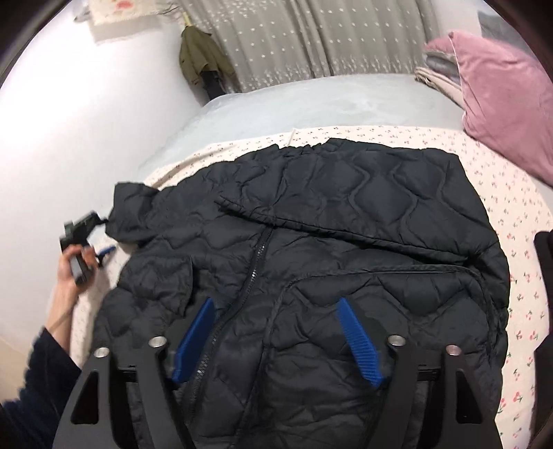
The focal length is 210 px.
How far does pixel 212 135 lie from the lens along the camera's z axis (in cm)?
76.8

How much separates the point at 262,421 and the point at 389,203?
0.260m

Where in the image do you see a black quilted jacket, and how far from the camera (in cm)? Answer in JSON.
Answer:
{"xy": [311, 249], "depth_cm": 24.0}

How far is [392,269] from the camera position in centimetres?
17.1

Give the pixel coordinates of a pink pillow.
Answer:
[501,104]

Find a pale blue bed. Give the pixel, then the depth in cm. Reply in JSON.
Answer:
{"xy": [277, 107], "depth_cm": 77.2}

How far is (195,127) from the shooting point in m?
0.980

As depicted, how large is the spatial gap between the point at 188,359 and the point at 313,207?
0.759 feet

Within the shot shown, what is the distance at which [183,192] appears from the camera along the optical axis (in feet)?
1.391

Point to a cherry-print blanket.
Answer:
[518,221]

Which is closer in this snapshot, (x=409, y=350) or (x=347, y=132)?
(x=409, y=350)

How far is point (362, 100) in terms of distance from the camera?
0.607 metres

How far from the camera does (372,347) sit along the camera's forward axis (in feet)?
0.235

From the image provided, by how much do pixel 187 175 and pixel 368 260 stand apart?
1.815 ft

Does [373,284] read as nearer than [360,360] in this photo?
No

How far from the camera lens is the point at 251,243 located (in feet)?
0.917

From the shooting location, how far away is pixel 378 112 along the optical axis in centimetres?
51.1

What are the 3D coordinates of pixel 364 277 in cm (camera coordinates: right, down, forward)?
(7.9, 3.2, 17.7)

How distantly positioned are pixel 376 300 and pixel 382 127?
0.475 meters

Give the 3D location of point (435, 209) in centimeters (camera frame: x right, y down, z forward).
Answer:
(18.2, -3.7, 19.1)

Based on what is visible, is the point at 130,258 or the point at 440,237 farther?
the point at 130,258
